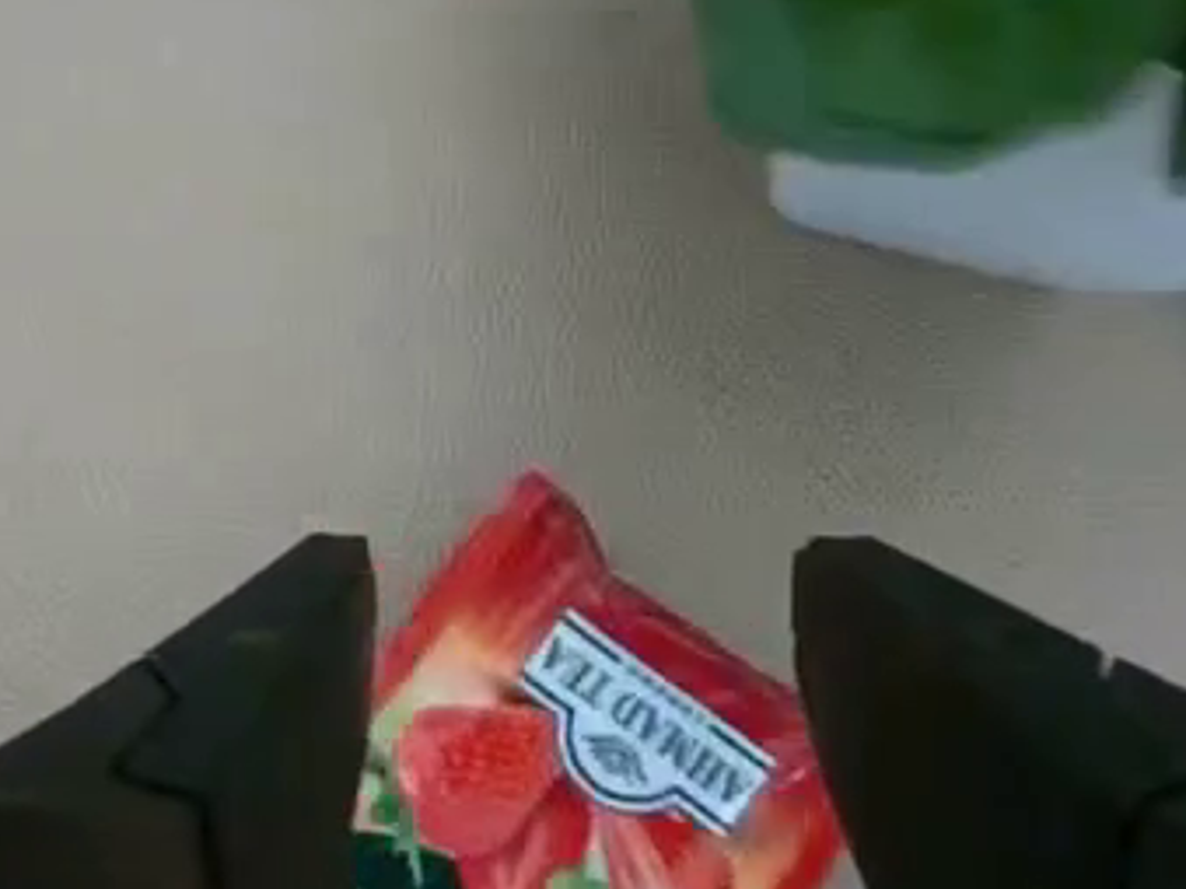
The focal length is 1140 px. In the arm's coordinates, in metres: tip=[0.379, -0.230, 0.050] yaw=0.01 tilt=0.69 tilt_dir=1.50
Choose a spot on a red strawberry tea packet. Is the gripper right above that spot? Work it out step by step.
Red strawberry tea packet: at (572, 764)
Spot straight below the gripper: (538, 604)
Offset right in the image ≈ 0.004 m
Offset up in the image ≈ -0.019 m
Image right, in the arm's axes = (cos(yaw), sin(yaw)) = (cos(0.01), sin(0.01)) = (1.000, 0.010)
Image up, in the arm's axes = (-sin(yaw), cos(yaw)) = (-0.010, 1.000)
Move = offset right × image right + offset up × image up = 0.004 × (1.000, 0.010) + (-0.019) × (-0.010, 1.000) = (0.004, -0.019) m
New position = tip + move = (0.379, -0.230) + (0.004, -0.019) = (0.383, -0.249) m
Distance to move = √(0.004² + (-0.019)²) = 0.019 m
Lined up (within 0.02 m)? 0.019 < 0.02, so yes
